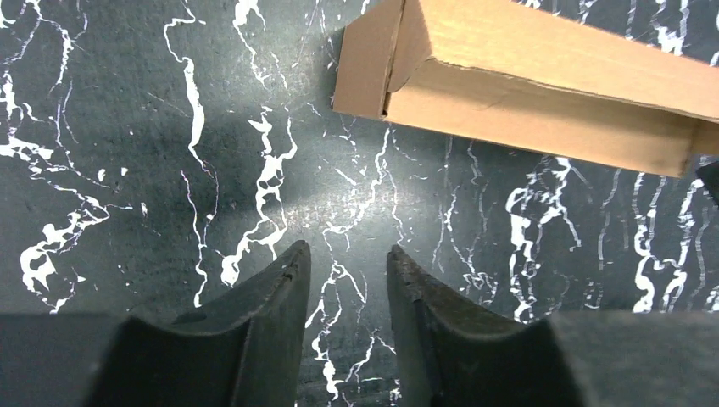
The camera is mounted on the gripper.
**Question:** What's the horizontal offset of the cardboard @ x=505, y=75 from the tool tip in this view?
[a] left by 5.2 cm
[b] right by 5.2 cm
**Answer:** [b] right by 5.2 cm

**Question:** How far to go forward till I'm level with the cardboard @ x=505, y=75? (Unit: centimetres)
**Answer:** 2.6 cm

